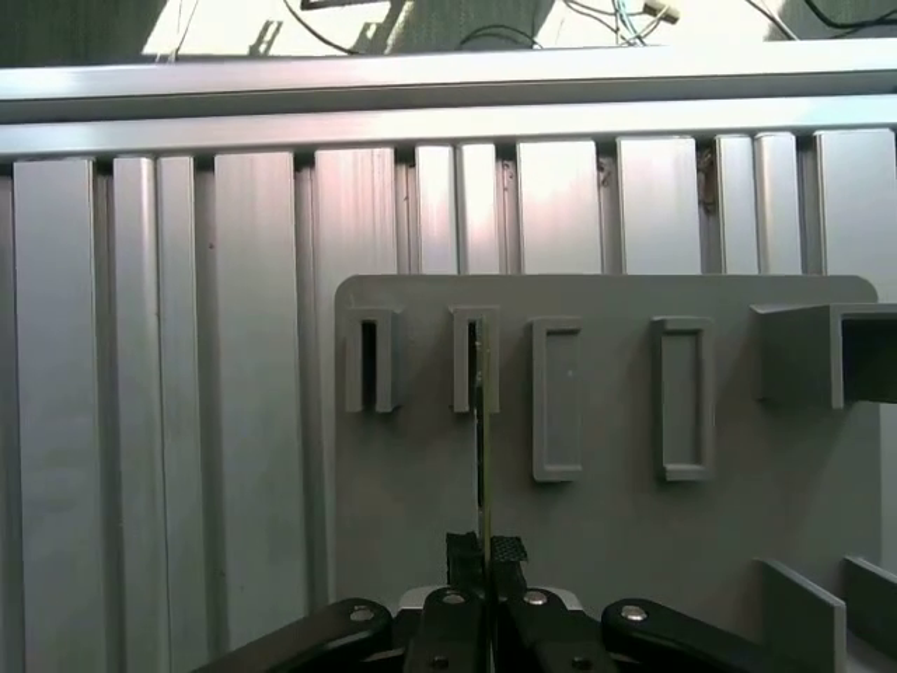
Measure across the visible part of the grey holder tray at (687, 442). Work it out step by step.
Real size ≈ 20.5 cm
Opposite edges: (335, 473), (879, 473)
Apparent size = 879 - 335 = 544 px
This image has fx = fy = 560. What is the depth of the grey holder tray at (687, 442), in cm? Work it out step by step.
Distance = focal length × real size / apparent size = 560 × 20.5 / 544 = 21.1 cm
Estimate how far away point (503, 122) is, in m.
0.217
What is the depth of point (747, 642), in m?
0.096
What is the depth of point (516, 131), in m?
0.217
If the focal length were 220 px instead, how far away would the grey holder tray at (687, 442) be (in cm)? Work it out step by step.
Distance = focal length × real size / apparent size = 220 × 20.5 / 544 = 8.3 cm
